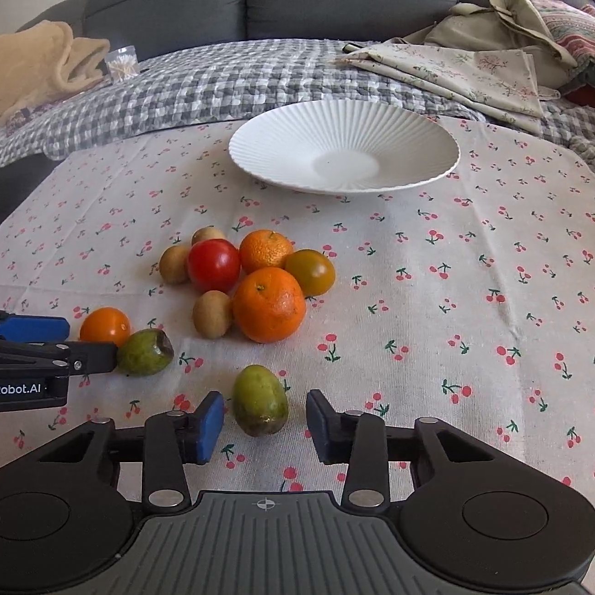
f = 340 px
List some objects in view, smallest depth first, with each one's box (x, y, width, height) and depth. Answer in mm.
green jujube fruit: [232, 365, 56, 72], 160 mm
green jujube fruit: [117, 329, 57, 47], 190 mm
orange cherry tomato: [79, 307, 52, 40], 204 mm
red cherry tomato: [187, 238, 53, 55], 216 mm
white fluted plate: [229, 100, 231, 94], 330 mm
beige floral cloth: [338, 42, 205, 93], 340 mm
clear plastic package: [104, 46, 36, 37], 543 mm

